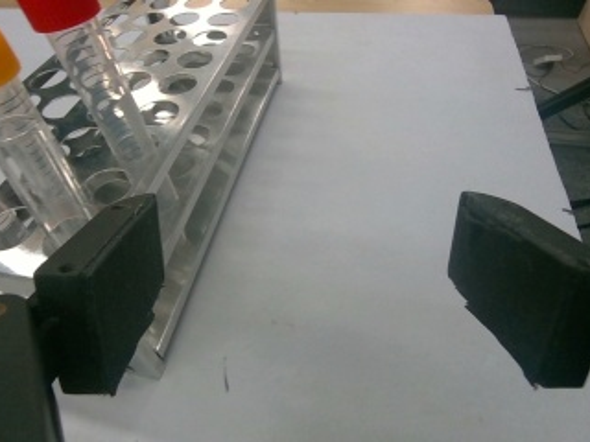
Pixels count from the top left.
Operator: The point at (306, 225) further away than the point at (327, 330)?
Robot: Yes.
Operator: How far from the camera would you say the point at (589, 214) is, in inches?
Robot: About 44.8 inches.
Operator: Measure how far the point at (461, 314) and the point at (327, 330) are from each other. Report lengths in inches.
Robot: About 2.5 inches.
